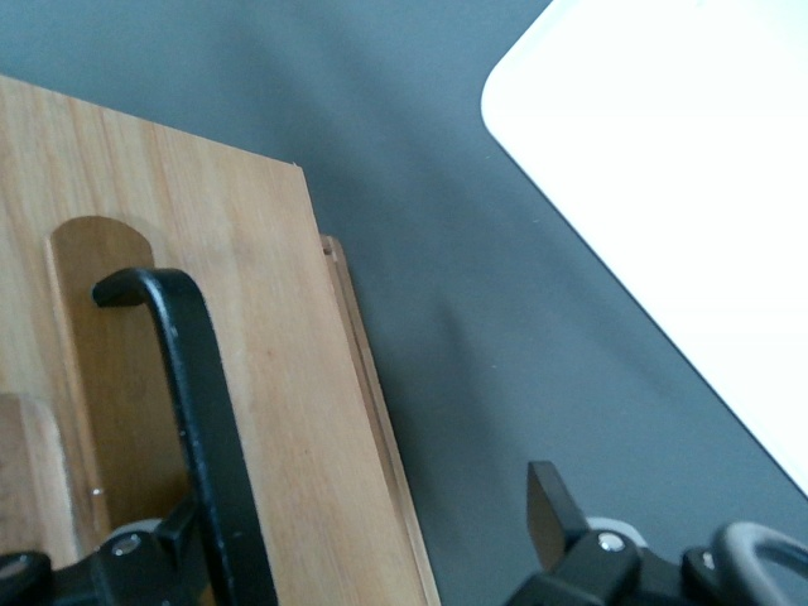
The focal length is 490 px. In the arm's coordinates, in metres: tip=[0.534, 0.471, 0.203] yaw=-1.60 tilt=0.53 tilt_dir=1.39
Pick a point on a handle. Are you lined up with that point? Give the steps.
Handle: pixel (190, 418)
Going straight down, the gripper lands at: (379, 470)
Gap right in the picture ≈ -0.018 m
Gap up in the picture ≈ 0.028 m
Picture right, in the arm's axes = (cos(yaw), sin(yaw)) = (cos(-1.60), sin(-1.60)) = (-0.029, -1.000)
Picture up, in the arm's axes = (-sin(yaw), cos(yaw)) = (1.000, -0.029)
Move = gap right × picture right + gap up × picture up = -0.018 × (-0.029, -1.000) + 0.028 × (1.000, -0.029) = (0.029, 0.017) m
New position = tip + move = (0.534, 0.471) + (0.029, 0.017) = (0.563, 0.488) m
Length of the move = √(0.029² + 0.017²) = 0.034 m
Lined up (within 0.02 m)? 0.034 ≥ 0.02, so no
